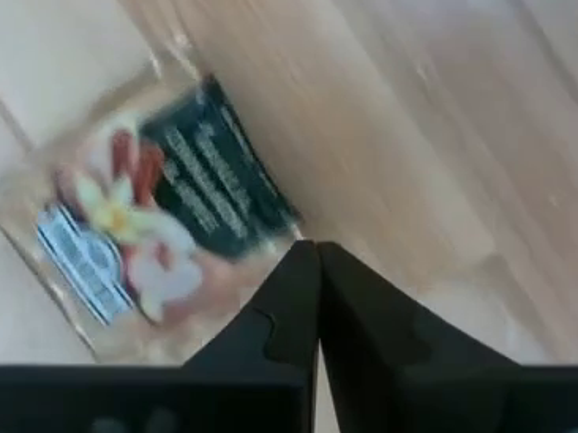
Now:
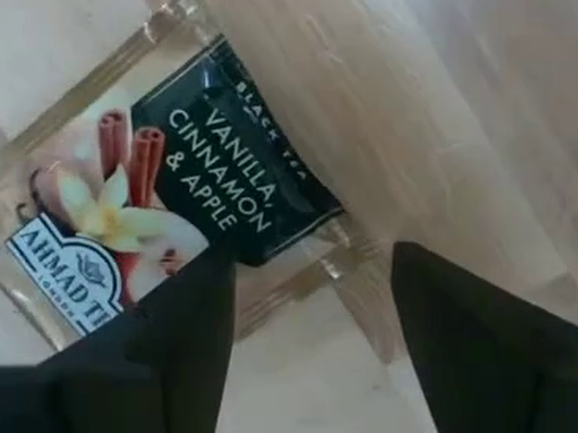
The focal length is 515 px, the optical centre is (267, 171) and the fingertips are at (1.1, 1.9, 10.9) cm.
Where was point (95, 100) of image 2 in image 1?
[109, 120]
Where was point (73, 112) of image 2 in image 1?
[91, 130]
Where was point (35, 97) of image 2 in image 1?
[57, 112]
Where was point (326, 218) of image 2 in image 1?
[289, 220]
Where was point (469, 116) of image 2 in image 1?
[412, 124]
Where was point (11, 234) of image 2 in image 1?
[40, 225]
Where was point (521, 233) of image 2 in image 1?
[458, 221]
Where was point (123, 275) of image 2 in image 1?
[125, 262]
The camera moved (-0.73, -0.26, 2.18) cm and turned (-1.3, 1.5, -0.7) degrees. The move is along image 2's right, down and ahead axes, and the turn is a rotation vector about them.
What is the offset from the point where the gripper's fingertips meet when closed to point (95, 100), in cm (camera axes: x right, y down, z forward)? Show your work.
Same point in image 1: (109, 120)
Lens distortion: small
Corrected for the turn = (109, 120) rotated by (1.3, -1.5, 0.7) degrees = (94, 106)
Disparity in y = 106 - 100 = 6 px, too small to triangulate
Depth ≈ 9.5 cm
Right of the camera = (x - centre x) × depth / focal length = (95 - 267) × 9.5 / 515 = -3.2 cm
Down from the camera = (y - centre y) × depth / focal length = (100 - 171) × 9.5 / 515 = -1.3 cm
Offset = (right, down, depth) - fingertips = (-3.2, -1.3, 9.5) - (1.1, 1.9, 10.9) = (-4.3, -3.2, -1.4) cm
Between the fingers? no
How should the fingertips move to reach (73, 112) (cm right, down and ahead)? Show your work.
Same point in image 1: (91, 130)
Lens distortion: small
Corrected for the turn = (91, 130) rotated by (1.3, -1.5, 0.7) degrees = (76, 116)
Disparity in y = 116 - 112 = 4 px, too small to triangulate
Depth ≈ 9.6 cm
Right of the camera = (x - centre x) × depth / focal length = (73 - 267) × 9.6 / 515 = -3.6 cm
Down from the camera = (y - centre y) × depth / focal length = (112 - 171) × 9.6 / 515 = -1.1 cm
Offset = (right, down, depth) - fingertips = (-3.6, -1.1, 9.6) - (1.1, 1.9, 10.9) = (-4.7, -3.0, -1.3) cm
Between the fingers? no
